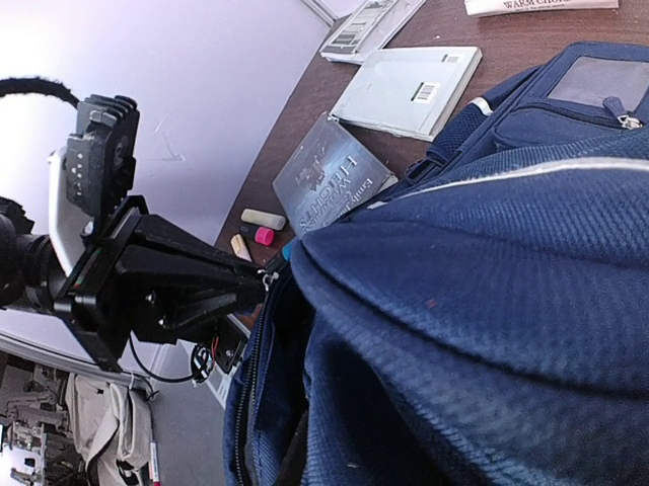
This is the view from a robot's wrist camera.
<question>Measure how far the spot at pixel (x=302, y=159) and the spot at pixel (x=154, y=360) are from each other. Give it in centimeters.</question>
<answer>55.4 centimetres</answer>
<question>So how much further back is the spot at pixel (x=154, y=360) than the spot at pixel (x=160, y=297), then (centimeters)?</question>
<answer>50.0 centimetres</answer>
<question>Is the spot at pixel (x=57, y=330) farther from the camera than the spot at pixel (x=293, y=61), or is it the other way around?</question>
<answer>The spot at pixel (x=293, y=61)</answer>
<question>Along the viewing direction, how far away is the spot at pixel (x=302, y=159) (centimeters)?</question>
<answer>51.7 centimetres</answer>
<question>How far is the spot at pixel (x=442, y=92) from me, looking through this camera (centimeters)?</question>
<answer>38.0 centimetres</answer>
